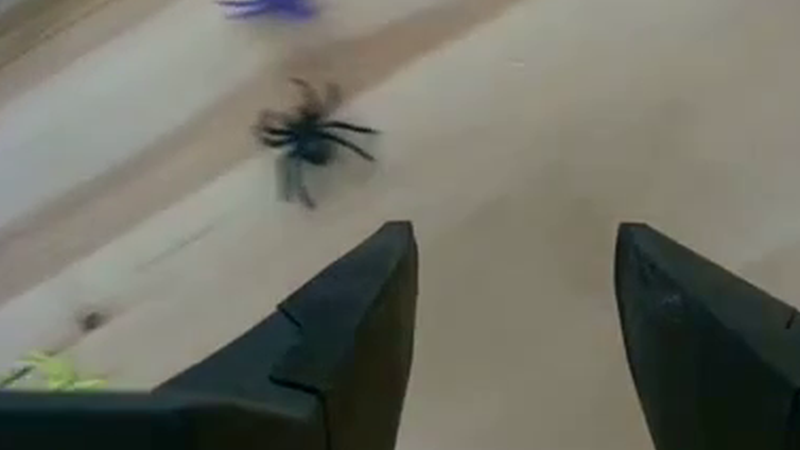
### If a conveyor moved the tiny black spider seen at x=298, y=130 sideways until it reached the gripper, would it carry the tiny black spider seen at x=298, y=130 left or right in the camera image?
Options: right | left
right

### Is the tiny black spider seen at x=298, y=130 inside a full-height crop that spans from the image's left edge to the gripper?
Options: no | yes
yes

